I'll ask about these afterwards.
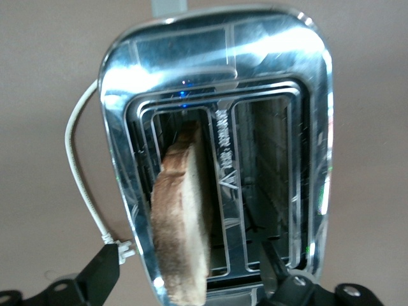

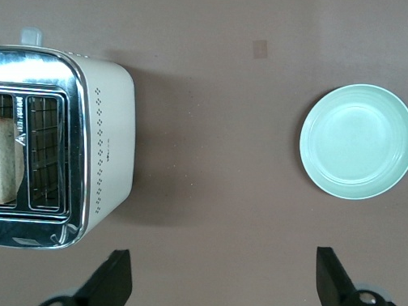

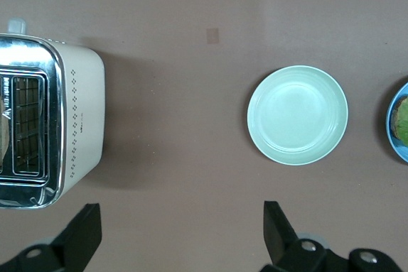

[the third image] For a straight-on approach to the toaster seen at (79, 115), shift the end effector 18 centimeters left and 2 centimeters up.
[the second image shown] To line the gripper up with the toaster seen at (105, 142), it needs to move 18 centimeters left.
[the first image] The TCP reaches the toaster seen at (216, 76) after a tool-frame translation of 2 centimeters right, 11 centimeters up and 1 centimeter back.
